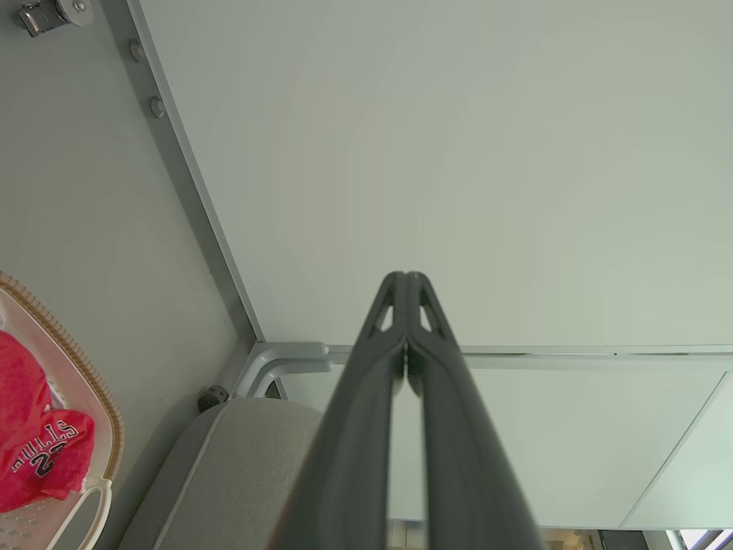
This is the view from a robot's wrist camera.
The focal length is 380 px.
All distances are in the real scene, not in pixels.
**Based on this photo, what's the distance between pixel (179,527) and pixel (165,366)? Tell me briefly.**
It comes to 28.1cm.

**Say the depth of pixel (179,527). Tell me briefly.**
The depth is 55.7cm.

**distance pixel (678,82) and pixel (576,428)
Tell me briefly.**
It's about 89.9cm.

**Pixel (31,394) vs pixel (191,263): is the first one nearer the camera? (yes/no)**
Yes.

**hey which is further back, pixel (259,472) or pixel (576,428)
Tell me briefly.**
Farther: pixel (576,428)

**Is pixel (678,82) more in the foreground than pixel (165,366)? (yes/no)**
Yes.

